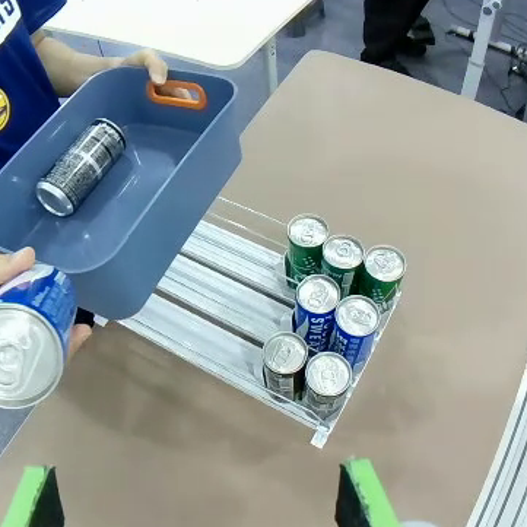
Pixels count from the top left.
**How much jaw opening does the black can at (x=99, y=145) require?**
0.052 meters

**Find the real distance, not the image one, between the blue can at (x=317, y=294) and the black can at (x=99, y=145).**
0.305 meters

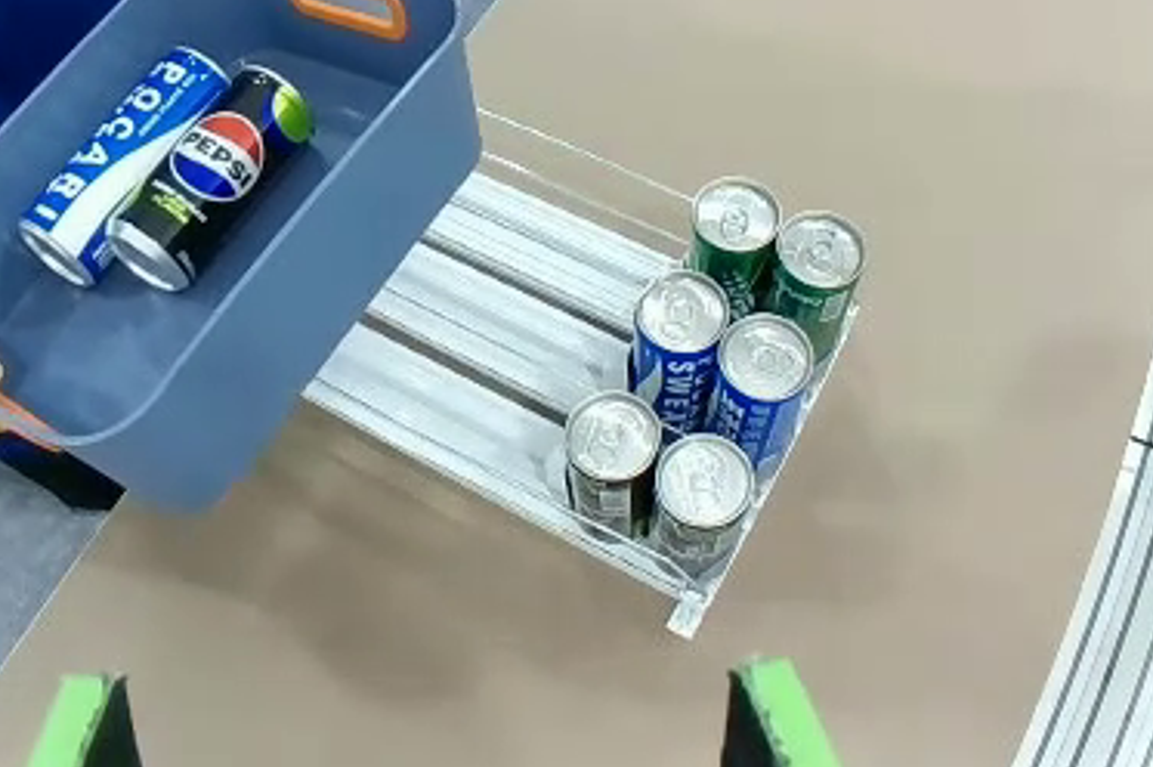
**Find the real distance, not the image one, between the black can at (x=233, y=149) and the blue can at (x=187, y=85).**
0.054 meters

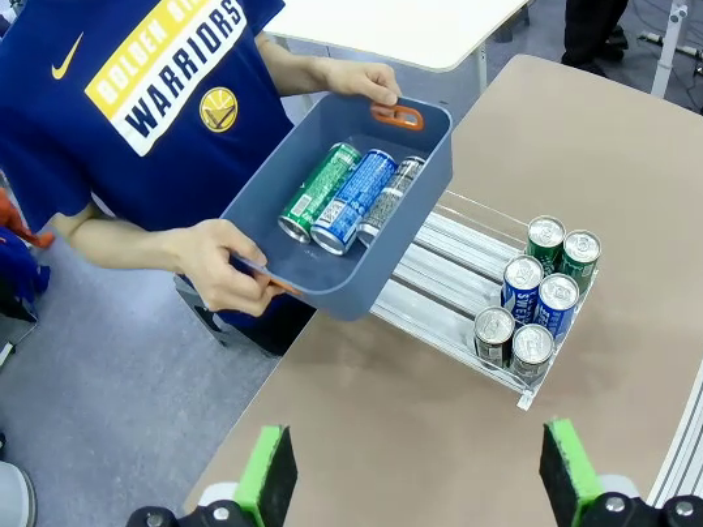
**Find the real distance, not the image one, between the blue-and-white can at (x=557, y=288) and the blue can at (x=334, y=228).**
0.286 meters

